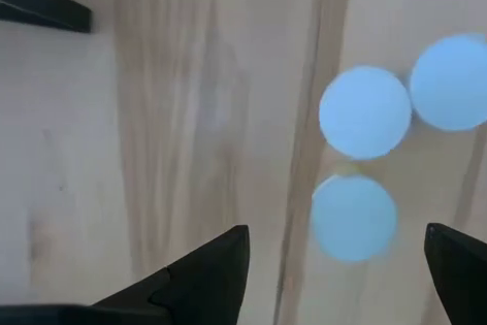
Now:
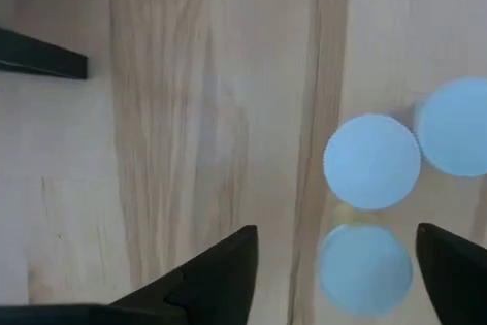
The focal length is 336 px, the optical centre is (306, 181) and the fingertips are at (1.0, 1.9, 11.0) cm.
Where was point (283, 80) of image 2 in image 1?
[284, 40]
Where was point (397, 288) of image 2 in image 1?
[385, 236]
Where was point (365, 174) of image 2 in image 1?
[358, 124]
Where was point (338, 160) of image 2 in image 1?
[333, 109]
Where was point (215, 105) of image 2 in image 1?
[216, 65]
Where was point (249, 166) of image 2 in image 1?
[247, 129]
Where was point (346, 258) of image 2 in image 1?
[337, 206]
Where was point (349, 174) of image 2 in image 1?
[343, 124]
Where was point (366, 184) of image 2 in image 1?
[360, 133]
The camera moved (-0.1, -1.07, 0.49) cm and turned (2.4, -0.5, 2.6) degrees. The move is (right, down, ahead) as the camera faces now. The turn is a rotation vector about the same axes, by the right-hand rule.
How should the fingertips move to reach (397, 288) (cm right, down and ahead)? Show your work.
Match in image 1: (385, 236)
Lens distortion: small
Corrected for the turn = (385, 236) rotated by (-2.4, 0.5, -2.6) degrees = (391, 247)
Shift in y = 247 - 288 = -41 px
Pixels from centre = 247 - 181 = 66 px
Depth = (focal length * move down - pixels from centre * move ahead) / shift = (336 * (-1.07) - 66 * 0.49) / (-41) = (-359.52 - 32.34) / (-41) = -391.86 / (-41) = 9.6 cm
Right of the camera = (x - centre x) * depth / focal length = (397 - 306) * 9.6 / 336 = 2.6 cm
Down from the camera = (y - centre y) * depth / focal length = (288 - 181) * 9.6 / 336 = 3.1 cm
Offset = (right, down, depth) - fingertips = (2.6, 3.1, 9.6) - (1.0, 1.9, 11.0) = (1.6, 1.2, -1.4) cm
Between the fingers? yes
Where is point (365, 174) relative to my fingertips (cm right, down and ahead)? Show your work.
Match in image 1: (358, 124)
Lens distortion: small
Corrected for the turn = (358, 124) rotated by (-2.4, 0.5, -2.6) degrees = (358, 136)
Shift in y = 136 - 174 = -38 px
Pixels from centre = 136 - 181 = -45 px
Depth = (focal length * move down - pixels from centre * move ahead) / shift = (336 * (-1.07) - (-45) * 0.49) / (-38) = (-359.52 - (-22.05)) / (-38) = -337.47 / (-38) = 8.9 cm
Right of the camera = (x - centre x) * depth / focal length = (365 - 306) * 8.9 / 336 = 1.6 cm
Down from the camera = (y - centre y) * depth / focal length = (174 - 181) * 8.9 / 336 = -0.2 cm
Offset = (right, down, depth) - fingertips = (1.6, -0.2, 8.9) - (1.0, 1.9, 11.0) = (0.6, -2.1, -2.1) cm
Between the fingers? no
